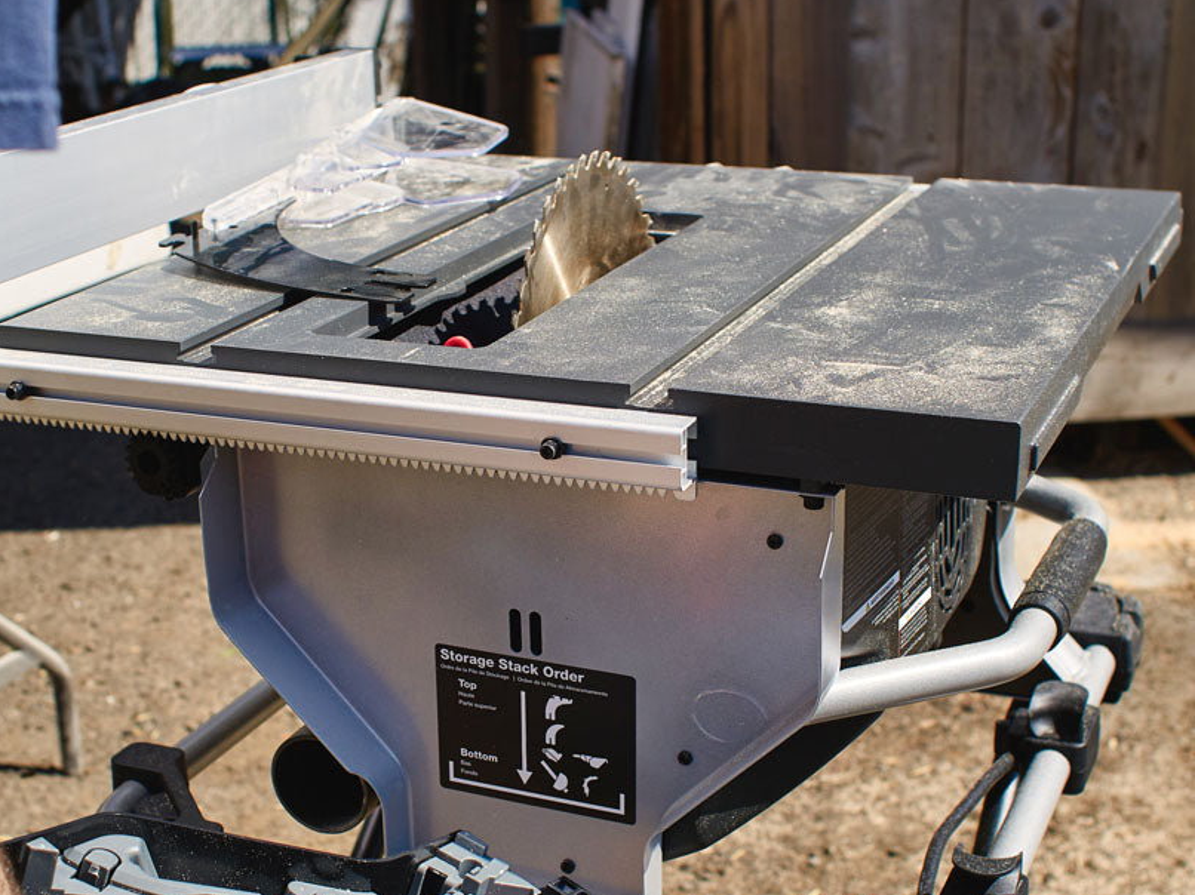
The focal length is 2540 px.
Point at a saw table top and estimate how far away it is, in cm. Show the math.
Position in the image: (716, 320)
Endpoints: (5, 320), (1126, 311)
Apparent span = √((1126 − 5)² + (320 − 311)²) = 1121 px
Physical span ≈ 64.1 cm
Distance = focal length × physical span ÷ apparent span = 2540 × 64.1 ÷ 1121 = 145.2 cm
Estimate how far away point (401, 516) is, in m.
1.488
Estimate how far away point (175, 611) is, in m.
3.404
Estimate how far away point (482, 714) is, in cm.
150.8
